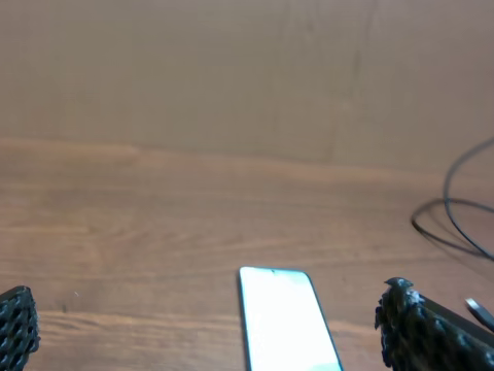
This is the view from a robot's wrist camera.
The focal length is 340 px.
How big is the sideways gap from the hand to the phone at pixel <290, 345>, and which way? Probably 3.1 in to the right.
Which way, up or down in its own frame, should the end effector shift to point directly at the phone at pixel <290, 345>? Move down.
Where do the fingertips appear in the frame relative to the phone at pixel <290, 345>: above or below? In the frame, the fingertips are above the phone at pixel <290, 345>.
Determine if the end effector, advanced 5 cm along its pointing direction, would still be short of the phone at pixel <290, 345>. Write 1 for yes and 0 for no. 1
